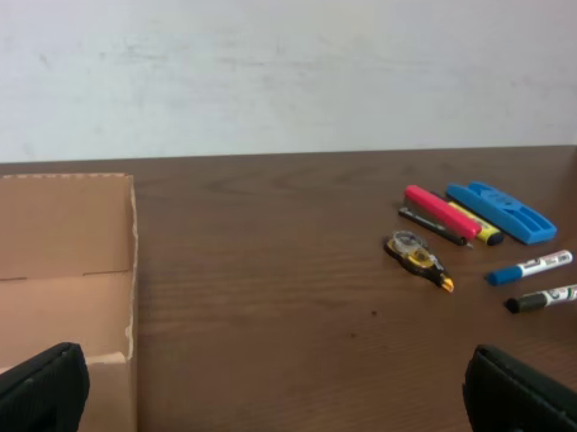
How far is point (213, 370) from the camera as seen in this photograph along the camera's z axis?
0.299 m

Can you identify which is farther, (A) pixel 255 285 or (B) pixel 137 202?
(B) pixel 137 202

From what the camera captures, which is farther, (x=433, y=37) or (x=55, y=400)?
(x=433, y=37)

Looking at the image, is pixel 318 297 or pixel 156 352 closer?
pixel 156 352

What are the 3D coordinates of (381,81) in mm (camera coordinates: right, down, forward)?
(152, -222, 688)

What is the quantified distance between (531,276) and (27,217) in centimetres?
50.4

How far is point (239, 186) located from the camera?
1.838 ft

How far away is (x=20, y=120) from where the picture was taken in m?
0.517

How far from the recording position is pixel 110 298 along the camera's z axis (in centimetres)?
34.6

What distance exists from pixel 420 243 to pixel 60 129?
0.483 metres

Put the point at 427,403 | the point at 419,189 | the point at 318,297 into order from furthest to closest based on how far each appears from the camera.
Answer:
1. the point at 419,189
2. the point at 318,297
3. the point at 427,403

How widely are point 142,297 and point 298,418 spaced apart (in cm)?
16.8

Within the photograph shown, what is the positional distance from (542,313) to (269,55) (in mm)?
468

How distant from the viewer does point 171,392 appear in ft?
0.912

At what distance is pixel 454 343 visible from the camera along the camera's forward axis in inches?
14.10

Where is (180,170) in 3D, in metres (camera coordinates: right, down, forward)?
(-0.153, -0.065, 0.580)

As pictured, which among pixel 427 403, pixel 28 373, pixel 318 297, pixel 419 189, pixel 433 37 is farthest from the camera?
pixel 433 37

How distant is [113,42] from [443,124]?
583 millimetres

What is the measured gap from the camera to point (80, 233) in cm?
33.8

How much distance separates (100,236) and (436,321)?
30.8 centimetres

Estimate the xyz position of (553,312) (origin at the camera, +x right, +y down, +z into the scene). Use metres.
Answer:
(0.264, 0.096, 0.416)

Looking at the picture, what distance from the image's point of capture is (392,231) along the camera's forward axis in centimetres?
51.3

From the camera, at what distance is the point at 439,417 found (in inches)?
11.49
